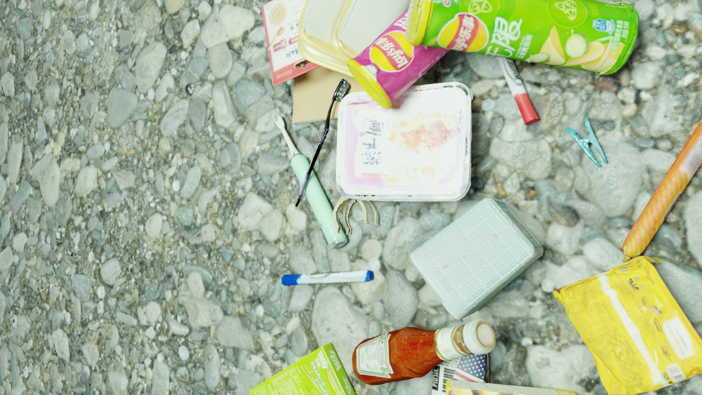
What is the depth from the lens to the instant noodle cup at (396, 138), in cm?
62.3
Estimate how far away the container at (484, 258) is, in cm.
56.1
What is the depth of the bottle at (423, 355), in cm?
57.0
